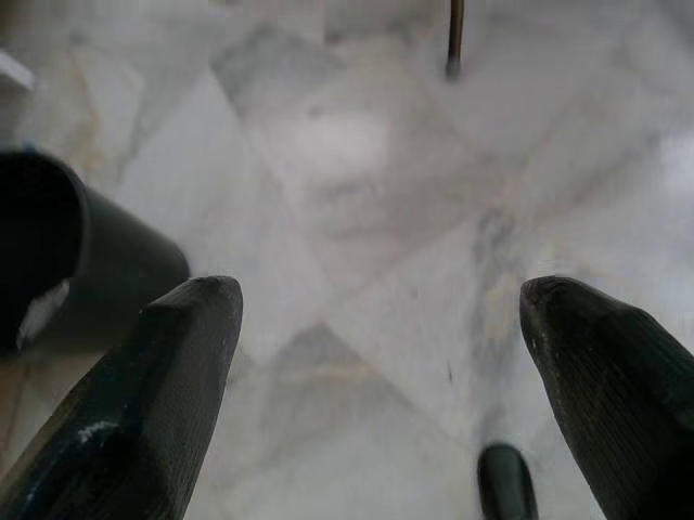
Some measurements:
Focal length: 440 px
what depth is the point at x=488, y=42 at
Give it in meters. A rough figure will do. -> around 0.86m
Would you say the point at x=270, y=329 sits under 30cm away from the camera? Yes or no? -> no
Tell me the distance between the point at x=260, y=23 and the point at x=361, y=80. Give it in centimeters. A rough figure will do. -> around 28cm
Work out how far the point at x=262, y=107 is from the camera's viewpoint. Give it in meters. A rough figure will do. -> around 0.90m
